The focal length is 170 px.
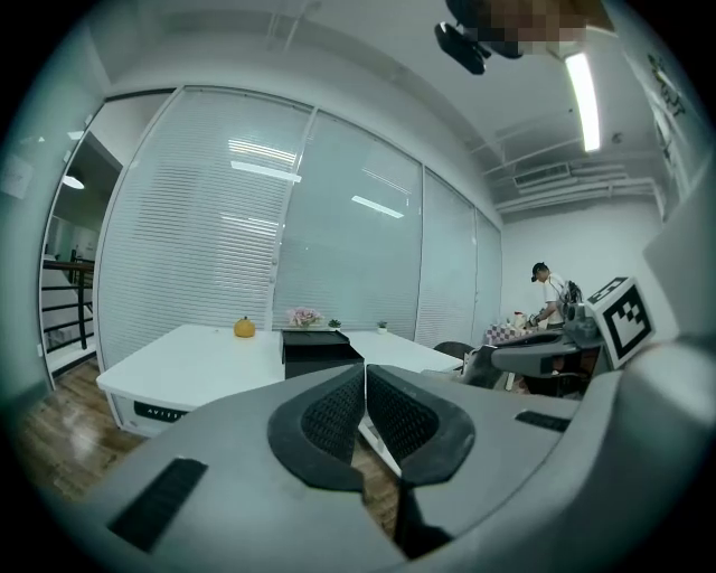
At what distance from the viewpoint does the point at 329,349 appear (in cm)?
57.4

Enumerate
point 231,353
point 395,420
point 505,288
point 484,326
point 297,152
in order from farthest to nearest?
1. point 505,288
2. point 484,326
3. point 297,152
4. point 231,353
5. point 395,420

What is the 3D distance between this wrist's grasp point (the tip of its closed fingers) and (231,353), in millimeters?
603

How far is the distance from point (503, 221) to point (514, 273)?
102.3 centimetres

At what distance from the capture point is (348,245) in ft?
3.39

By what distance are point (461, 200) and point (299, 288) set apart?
2.06 m

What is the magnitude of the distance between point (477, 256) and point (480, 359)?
2.19m

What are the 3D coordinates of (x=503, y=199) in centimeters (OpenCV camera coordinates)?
(276.1, -161.9, 241.4)

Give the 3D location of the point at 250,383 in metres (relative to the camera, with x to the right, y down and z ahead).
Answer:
(-0.275, 0.250, 0.349)

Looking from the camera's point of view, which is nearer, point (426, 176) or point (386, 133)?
point (386, 133)

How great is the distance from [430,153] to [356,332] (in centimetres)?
196.6

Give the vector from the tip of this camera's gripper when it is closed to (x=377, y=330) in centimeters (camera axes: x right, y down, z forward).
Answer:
(11.4, 24.1, 94.3)

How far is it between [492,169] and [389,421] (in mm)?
3676

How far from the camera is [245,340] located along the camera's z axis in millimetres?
611

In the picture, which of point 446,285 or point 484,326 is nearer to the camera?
point 446,285

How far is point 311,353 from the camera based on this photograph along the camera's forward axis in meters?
0.55

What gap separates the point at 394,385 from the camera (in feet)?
0.25

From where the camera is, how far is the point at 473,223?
1.86m

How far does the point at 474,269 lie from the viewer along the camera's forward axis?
1.82 m

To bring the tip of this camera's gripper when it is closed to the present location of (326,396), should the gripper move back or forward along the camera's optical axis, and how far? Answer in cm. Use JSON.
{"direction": "back", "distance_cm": 4.4}

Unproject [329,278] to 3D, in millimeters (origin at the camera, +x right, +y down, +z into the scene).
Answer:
(-170, -39, 977)

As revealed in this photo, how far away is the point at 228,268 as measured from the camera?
721 millimetres

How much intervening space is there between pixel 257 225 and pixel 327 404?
960 millimetres

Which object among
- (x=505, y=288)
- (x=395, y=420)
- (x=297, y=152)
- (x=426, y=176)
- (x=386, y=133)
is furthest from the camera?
(x=505, y=288)

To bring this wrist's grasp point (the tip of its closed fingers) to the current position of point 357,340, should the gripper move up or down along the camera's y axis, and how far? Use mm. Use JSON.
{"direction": "down", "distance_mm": 239}

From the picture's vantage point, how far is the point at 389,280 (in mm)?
1183
